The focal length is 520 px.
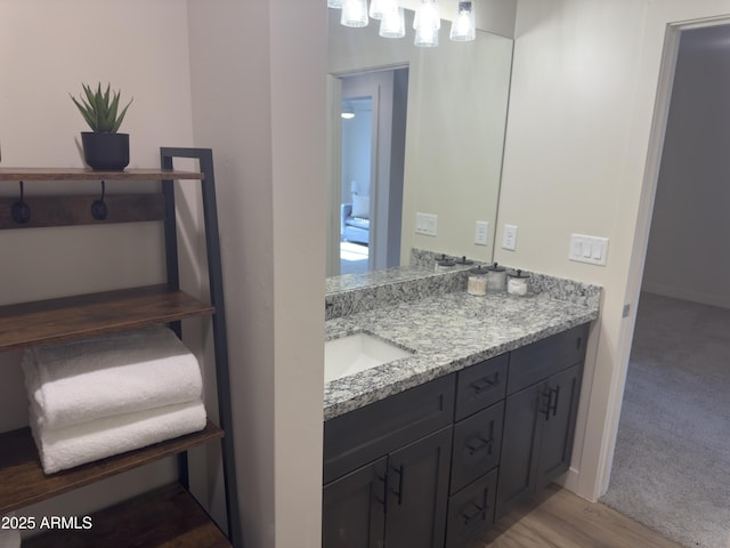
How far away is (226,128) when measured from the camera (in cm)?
114

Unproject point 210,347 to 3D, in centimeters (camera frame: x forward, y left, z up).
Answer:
(134, 40, -19)

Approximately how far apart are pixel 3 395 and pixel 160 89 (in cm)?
77

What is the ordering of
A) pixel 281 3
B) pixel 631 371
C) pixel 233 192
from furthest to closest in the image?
pixel 631 371, pixel 233 192, pixel 281 3

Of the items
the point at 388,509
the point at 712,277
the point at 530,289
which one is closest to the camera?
the point at 388,509

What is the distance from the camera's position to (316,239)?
3.62ft

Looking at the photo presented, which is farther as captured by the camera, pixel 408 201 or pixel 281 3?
pixel 408 201

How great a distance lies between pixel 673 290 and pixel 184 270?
602cm

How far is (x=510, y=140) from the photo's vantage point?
2.42 m

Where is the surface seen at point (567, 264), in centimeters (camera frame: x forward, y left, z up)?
(231, -90, 4)

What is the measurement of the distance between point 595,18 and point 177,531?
230 centimetres

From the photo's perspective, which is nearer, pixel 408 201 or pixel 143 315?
pixel 143 315

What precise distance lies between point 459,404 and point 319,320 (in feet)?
2.41

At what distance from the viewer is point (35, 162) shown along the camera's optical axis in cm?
108

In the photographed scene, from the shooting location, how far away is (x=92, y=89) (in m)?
1.12

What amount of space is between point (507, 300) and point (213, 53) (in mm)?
1630

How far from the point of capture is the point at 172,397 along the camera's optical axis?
107 centimetres

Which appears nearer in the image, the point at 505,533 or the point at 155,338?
the point at 155,338

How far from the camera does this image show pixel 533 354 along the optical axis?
1.96 metres

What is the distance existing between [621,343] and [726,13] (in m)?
1.27

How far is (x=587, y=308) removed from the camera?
7.25ft

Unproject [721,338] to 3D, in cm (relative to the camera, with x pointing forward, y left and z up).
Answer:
(454, -313, -57)

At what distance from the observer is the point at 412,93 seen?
2.21 m
